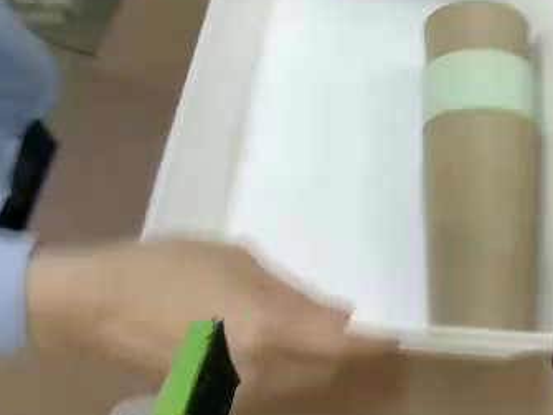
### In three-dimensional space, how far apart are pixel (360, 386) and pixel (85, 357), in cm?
26.7

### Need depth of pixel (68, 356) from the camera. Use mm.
567

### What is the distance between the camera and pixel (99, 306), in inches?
11.7

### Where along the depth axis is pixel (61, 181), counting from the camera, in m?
0.668

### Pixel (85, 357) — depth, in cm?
56.4

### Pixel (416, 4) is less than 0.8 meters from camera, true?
yes

